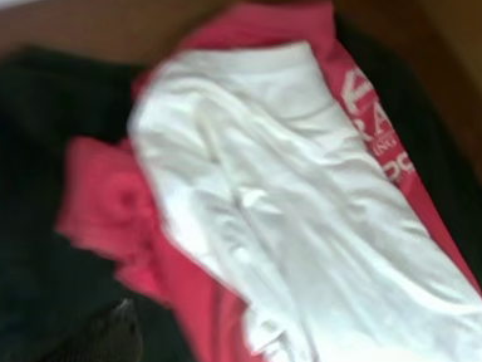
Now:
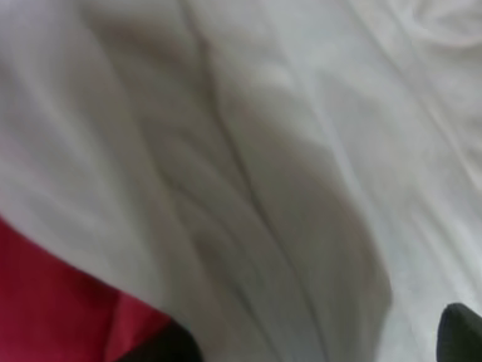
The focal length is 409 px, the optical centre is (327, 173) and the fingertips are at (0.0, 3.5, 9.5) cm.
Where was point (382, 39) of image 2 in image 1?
[300, 170]
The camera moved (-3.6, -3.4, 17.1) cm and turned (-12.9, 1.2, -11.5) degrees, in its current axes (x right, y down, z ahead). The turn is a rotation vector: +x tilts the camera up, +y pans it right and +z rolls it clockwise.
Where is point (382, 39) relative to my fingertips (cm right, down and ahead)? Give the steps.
In image 1: (300, 170)
Lens distortion: small
Corrected for the turn = (300, 170) rotated by (12.9, -1.2, 11.5) degrees = (301, 70)
Parallax in x = 301 - 382 = -81 px
Pixels from centre = 301 - 327 = -26 px
Depth = (focal length × move right - pixels from centre × move ahead) / parallax = (409 × (-3.6) - (-26) × 17.1) / (-81) = (-1472.4 - (-444.6)) / (-81) = -1027.8 / (-81) = 12.7 cm
Right of the camera = (x - centre x) × depth / focal length = (382 - 327) × 12.7 / 409 = 1.7 cm
Down from the camera = (y - centre y) × depth / focal length = (39 - 173) × 12.7 / 409 = -4.2 cm
From the fingertips = (right, down, depth) - fingertips = (1.7, -4.2, 12.7) - (0.0, 3.5, 9.5) = (1.7, -7.7, 3.2) cm
Between the fingers? no
